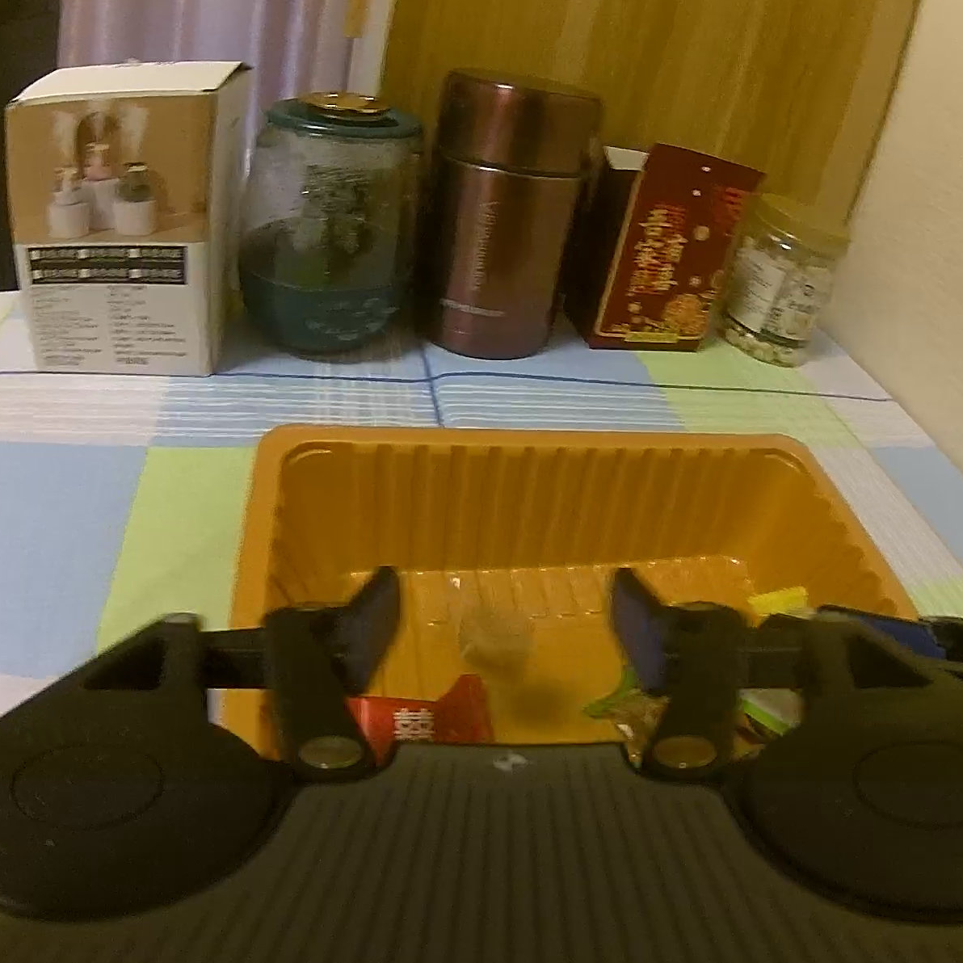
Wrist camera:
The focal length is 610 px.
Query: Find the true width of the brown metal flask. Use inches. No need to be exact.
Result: The brown metal flask has a width of 4 in.
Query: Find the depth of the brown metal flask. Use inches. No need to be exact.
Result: The z-distance from the camera to the brown metal flask is 15 in.
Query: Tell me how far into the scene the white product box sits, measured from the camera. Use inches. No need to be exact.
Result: In camera coordinates, the white product box has a depth of 11 in.
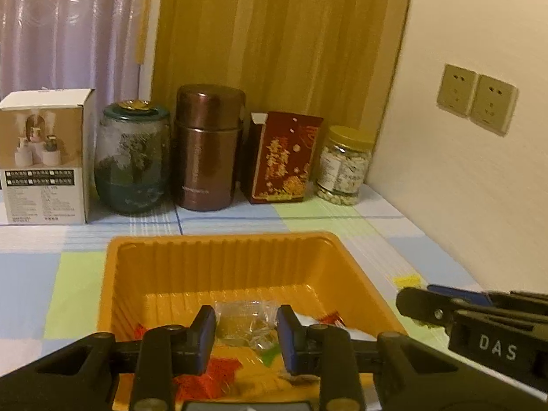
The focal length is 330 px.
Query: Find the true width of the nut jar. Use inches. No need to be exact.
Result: The nut jar has a width of 4 in.
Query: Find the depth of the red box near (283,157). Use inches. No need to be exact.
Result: The z-distance from the camera to the red box near (283,157) is 21 in.
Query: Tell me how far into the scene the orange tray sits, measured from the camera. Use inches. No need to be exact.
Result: In camera coordinates, the orange tray has a depth of 15 in.
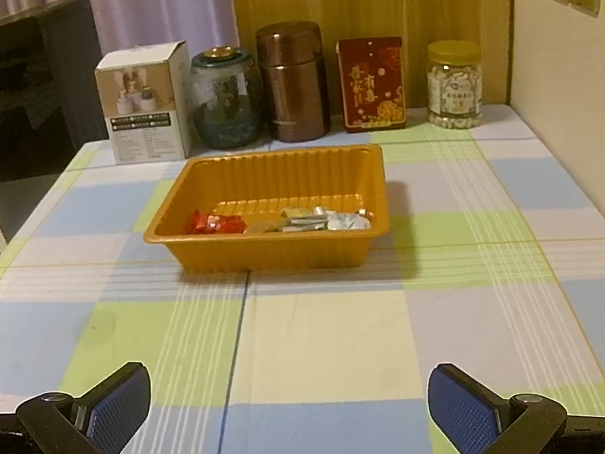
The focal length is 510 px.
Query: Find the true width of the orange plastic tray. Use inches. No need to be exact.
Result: The orange plastic tray has a width of 11 in.
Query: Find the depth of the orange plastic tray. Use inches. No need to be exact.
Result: The z-distance from the camera to the orange plastic tray is 22 in.
